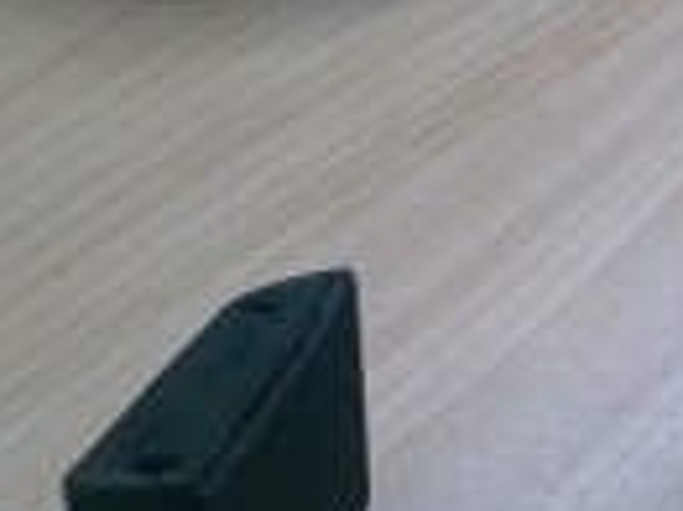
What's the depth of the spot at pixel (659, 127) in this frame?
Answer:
about 0.186 m
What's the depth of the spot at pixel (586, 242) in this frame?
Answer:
about 0.173 m
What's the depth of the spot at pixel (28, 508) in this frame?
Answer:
about 0.163 m
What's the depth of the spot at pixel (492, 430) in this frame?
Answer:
about 0.154 m
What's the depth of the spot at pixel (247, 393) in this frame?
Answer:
about 0.081 m
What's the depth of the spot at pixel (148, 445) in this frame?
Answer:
about 0.076 m
